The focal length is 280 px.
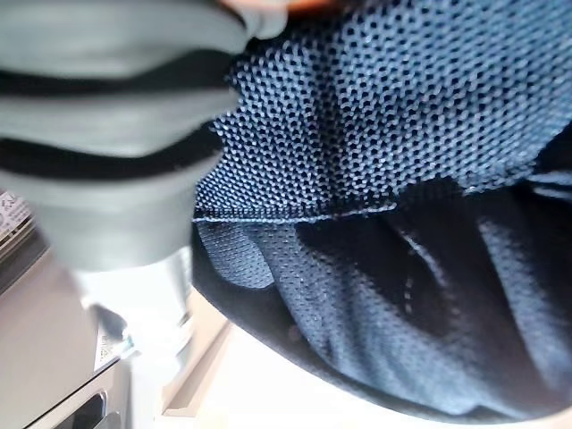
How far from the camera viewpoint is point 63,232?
0.200 ft

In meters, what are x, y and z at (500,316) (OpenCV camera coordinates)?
(0.060, 0.023, 0.075)

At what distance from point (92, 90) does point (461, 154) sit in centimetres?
8.0

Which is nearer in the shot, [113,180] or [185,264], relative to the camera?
[113,180]

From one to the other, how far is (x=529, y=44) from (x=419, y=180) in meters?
0.035

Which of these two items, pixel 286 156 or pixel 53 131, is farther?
pixel 286 156

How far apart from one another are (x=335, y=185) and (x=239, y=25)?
0.131ft

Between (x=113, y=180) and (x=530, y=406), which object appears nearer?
(x=113, y=180)

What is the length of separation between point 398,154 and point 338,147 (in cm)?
1.5

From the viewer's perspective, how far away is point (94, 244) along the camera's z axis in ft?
0.209

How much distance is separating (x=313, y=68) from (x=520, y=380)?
9.6cm

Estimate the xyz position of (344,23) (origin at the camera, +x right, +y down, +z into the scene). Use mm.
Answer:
(15, -43, 60)

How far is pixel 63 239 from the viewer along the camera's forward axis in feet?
0.203

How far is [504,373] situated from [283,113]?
0.088 m

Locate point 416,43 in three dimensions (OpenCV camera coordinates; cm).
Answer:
(3.1, -4.0, 6.1)

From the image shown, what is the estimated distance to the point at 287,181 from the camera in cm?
7.3

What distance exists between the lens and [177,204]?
0.209 feet

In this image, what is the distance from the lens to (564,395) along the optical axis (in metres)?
0.074

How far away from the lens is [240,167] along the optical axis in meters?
0.075

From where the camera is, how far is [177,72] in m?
0.051

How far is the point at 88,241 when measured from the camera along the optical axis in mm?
63
